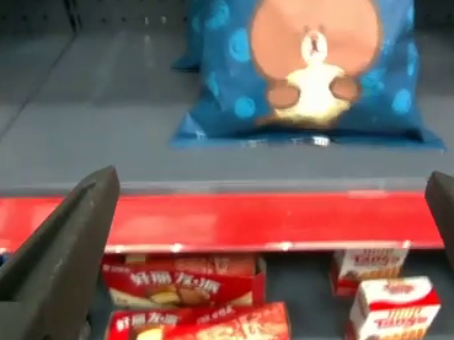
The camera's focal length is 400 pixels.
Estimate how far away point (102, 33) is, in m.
0.491
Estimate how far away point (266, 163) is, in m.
0.307
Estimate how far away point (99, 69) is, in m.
0.424
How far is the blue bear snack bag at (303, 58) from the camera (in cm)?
29.0
